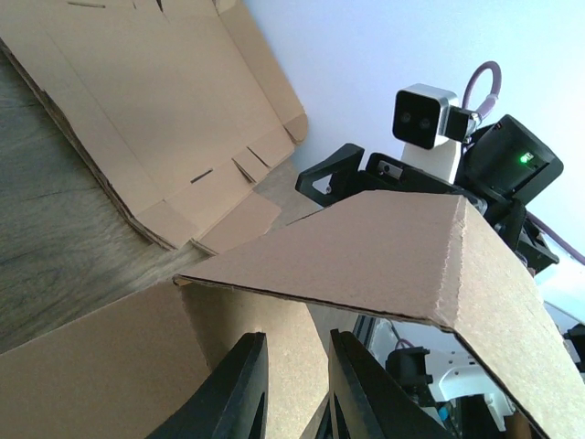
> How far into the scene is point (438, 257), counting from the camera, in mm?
94 millimetres
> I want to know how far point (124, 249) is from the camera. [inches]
15 inches
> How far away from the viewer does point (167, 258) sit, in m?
0.42 metres
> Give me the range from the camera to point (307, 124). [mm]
800 millimetres
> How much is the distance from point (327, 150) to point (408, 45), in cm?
26 centimetres
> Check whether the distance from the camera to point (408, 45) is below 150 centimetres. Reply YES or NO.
YES
